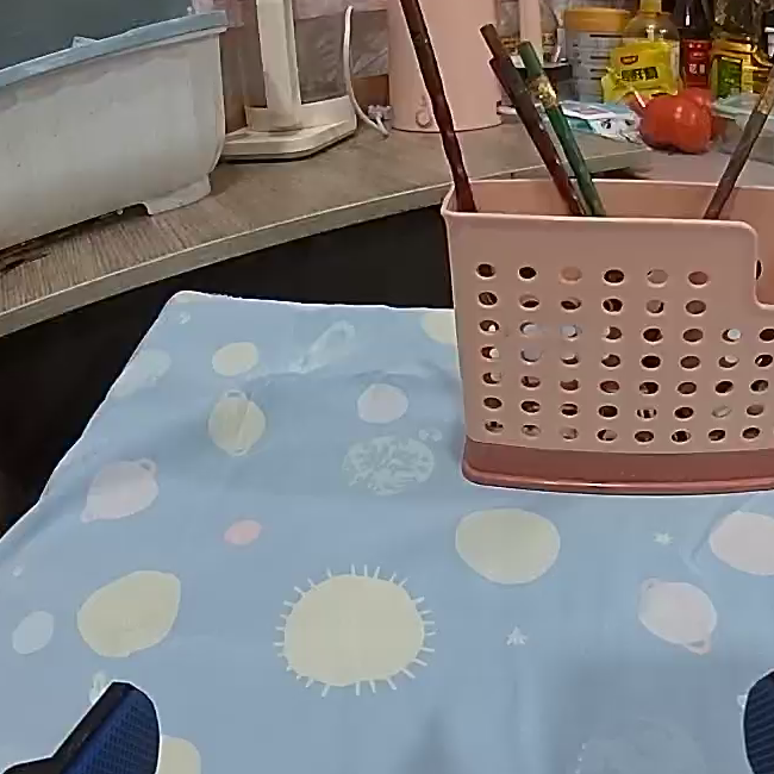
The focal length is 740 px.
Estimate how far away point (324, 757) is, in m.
0.258
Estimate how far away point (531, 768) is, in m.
0.250
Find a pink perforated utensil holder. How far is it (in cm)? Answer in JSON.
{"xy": [625, 353], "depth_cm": 32.7}
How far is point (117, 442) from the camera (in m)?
0.421
